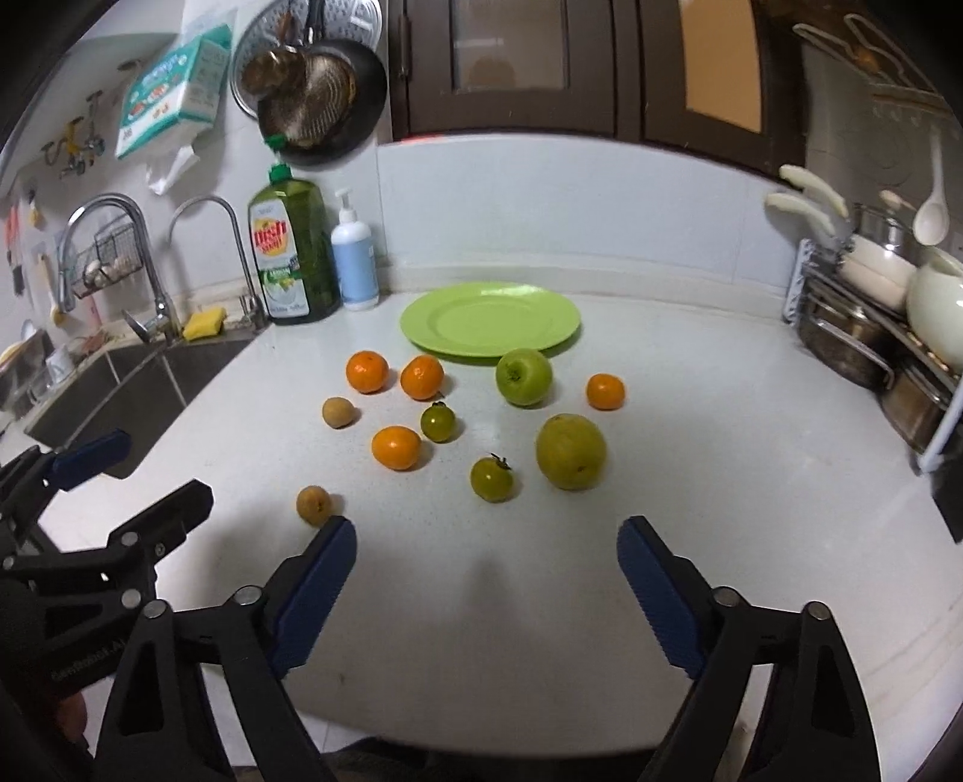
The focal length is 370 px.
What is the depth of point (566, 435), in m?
0.23
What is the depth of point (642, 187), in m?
0.44
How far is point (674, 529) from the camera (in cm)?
22.0
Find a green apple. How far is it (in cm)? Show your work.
Position in the image: (523, 373)
Opposite edges: (524, 348), (524, 406)
Apparent size = 406 - 348 = 58 px
Actual size ~ 4.9 cm
Distance = focal length * actual size / apparent size = 370 * 4.9 / 58 = 31.3 cm
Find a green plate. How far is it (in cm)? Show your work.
Position in the image: (469, 319)
Opposite edges: (401, 320), (579, 320)
Apparent size = 579 - 401 = 178 px
Actual size ~ 21.8 cm
Distance = focal length * actual size / apparent size = 370 * 21.8 / 178 = 45.3 cm
